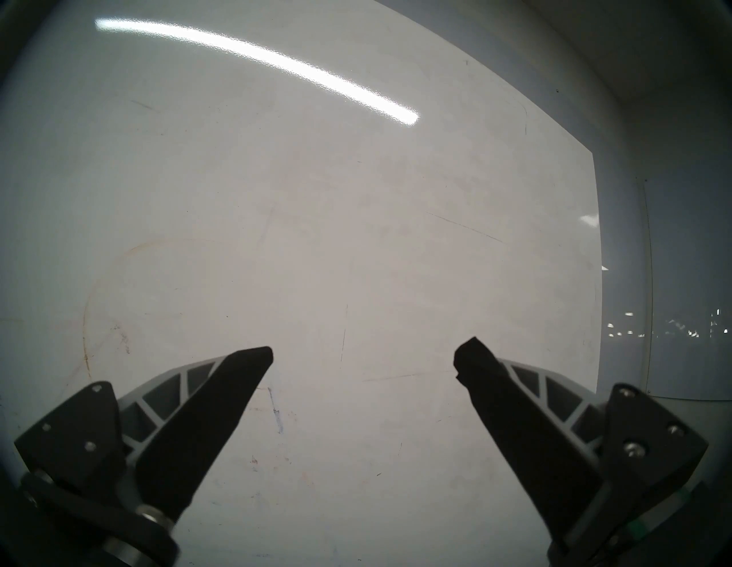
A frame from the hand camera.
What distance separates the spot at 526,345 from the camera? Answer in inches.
Depth: 13.0 inches.

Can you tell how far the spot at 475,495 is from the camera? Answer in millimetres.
Somewhere near 284 millimetres.

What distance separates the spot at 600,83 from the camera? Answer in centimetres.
I'd estimate 123.7 centimetres.

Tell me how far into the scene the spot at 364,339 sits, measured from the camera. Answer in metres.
About 0.248 metres from the camera.

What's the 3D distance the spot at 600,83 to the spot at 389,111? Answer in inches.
75.0 inches

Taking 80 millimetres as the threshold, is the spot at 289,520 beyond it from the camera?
yes

